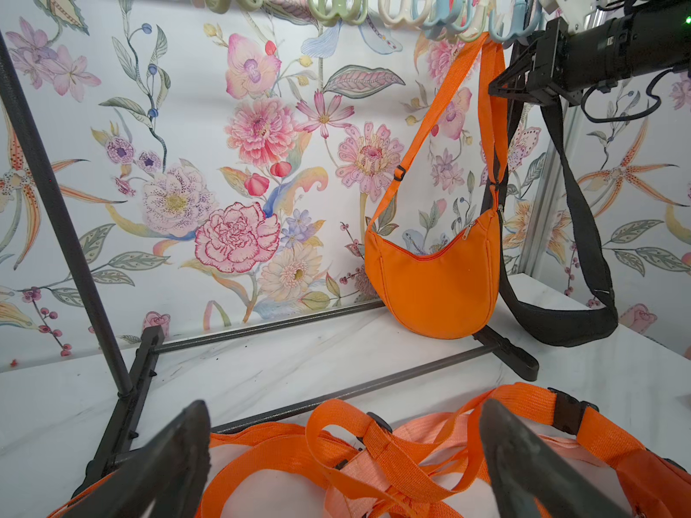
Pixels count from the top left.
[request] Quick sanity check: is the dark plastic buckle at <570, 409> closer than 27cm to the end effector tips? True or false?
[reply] False
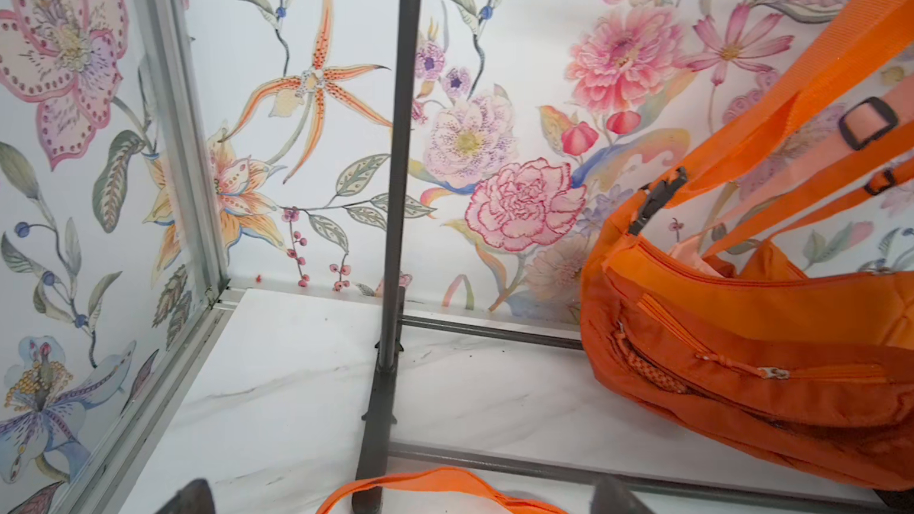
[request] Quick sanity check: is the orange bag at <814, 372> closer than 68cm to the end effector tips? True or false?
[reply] True
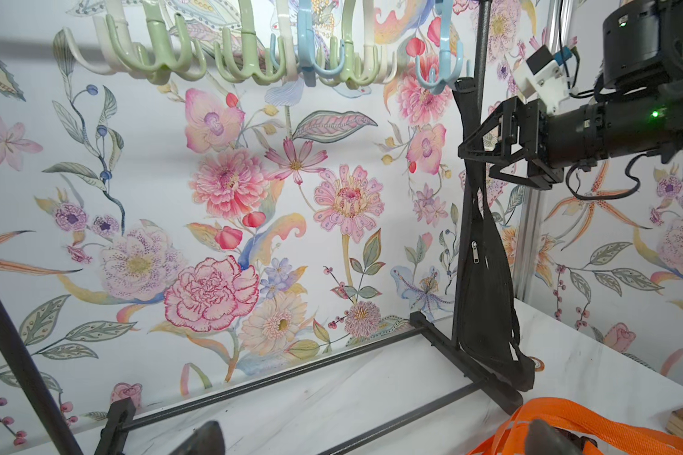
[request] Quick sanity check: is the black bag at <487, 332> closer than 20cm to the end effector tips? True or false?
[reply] False
